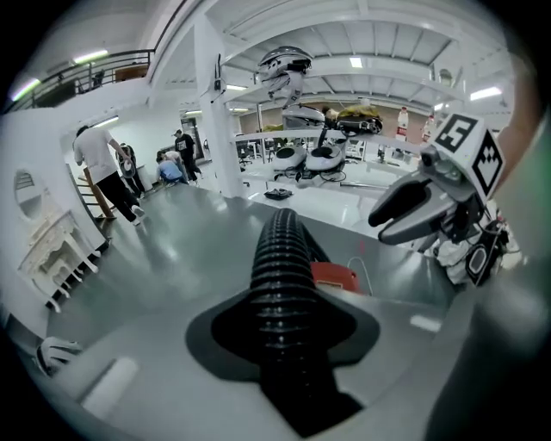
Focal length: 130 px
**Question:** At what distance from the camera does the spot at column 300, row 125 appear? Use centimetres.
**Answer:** 104.3 cm

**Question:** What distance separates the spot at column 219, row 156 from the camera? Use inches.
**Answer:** 51.2 in

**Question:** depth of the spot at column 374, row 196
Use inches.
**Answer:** 32.2 in

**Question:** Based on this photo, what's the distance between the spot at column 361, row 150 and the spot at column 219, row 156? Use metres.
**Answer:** 5.436 m

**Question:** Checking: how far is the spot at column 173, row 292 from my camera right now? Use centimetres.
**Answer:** 66.2 cm

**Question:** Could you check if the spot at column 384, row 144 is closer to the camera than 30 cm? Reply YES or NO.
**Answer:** NO

